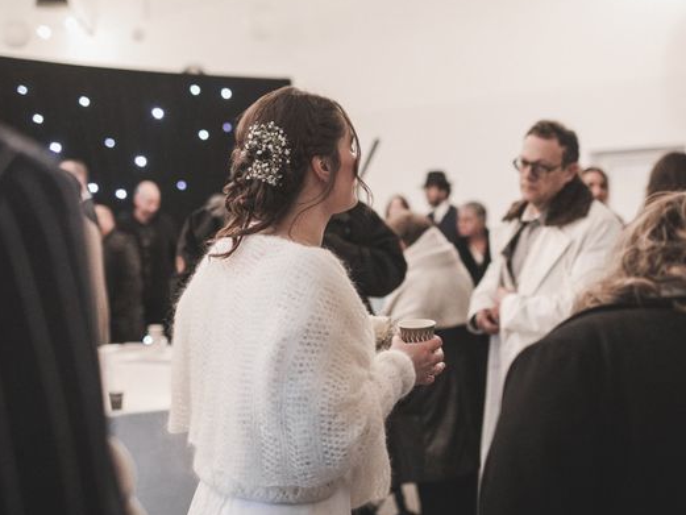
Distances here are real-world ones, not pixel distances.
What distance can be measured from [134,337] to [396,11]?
18.1ft

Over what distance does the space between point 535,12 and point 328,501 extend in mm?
7315

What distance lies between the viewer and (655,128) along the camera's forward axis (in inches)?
284

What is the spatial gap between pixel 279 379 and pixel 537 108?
23.4 feet

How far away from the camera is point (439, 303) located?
345 centimetres

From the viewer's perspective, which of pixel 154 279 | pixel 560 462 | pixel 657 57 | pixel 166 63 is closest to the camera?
pixel 560 462

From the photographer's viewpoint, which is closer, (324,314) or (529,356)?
(529,356)

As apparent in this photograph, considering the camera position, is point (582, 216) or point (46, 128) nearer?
point (582, 216)

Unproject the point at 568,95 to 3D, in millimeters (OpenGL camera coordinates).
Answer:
(2213, 1591, -7765)

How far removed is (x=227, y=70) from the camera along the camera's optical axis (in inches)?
420

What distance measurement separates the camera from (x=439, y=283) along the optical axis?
11.4 ft

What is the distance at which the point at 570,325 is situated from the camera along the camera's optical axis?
1.15 metres

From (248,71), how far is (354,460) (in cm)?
954

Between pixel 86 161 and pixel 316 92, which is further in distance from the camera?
pixel 86 161

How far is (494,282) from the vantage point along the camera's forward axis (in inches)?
129

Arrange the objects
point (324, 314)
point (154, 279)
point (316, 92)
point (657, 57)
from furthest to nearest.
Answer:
point (657, 57) → point (154, 279) → point (316, 92) → point (324, 314)

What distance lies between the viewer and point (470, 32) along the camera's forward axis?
8.41m

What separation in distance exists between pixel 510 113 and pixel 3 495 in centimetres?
804

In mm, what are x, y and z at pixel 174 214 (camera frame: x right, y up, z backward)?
(-1061, 274, -5020)

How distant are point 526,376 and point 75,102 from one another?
361 cm

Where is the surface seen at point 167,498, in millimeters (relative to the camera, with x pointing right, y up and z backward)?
(-593, -816, -2730)

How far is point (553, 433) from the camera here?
1.11 meters

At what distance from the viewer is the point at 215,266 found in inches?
62.7
